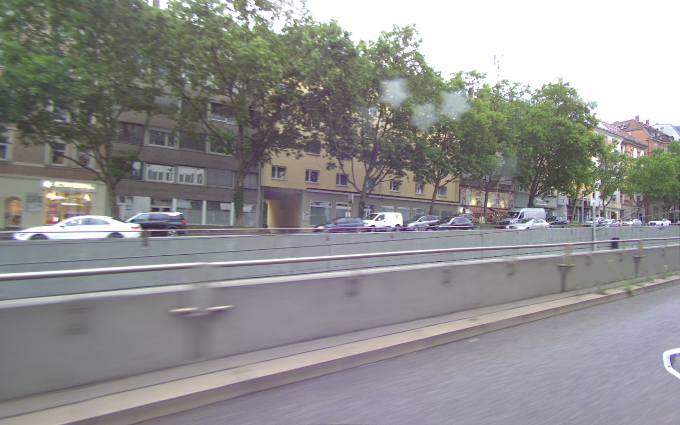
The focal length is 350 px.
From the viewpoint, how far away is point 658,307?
577 cm

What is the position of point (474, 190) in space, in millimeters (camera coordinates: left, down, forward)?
(-19136, -3508, 50635)

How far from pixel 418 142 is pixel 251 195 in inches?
668

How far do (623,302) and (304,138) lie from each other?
27.1m

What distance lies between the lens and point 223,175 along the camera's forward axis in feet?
111

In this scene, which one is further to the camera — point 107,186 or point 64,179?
point 64,179

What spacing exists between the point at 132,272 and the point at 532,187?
49.2 meters

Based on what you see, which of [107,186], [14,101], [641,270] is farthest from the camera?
[107,186]

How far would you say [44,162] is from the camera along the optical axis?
88.6 feet

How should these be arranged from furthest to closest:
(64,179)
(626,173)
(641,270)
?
(626,173)
(64,179)
(641,270)

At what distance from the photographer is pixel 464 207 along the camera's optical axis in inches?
2036

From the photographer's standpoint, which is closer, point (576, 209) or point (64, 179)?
point (64, 179)

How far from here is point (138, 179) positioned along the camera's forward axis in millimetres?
30147

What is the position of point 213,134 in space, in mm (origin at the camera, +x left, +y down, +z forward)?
(10384, -6237, 28131)

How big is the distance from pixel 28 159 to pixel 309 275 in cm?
2658

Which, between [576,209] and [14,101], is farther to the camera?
[576,209]

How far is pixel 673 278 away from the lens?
8.27m

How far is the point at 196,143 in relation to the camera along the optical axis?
32.5 metres

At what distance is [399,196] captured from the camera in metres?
43.8

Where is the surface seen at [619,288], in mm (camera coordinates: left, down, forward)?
(-5426, 1379, 6842)

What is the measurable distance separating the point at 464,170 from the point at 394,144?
12336 mm

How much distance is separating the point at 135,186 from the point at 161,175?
223cm

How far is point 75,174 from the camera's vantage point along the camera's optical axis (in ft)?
91.7
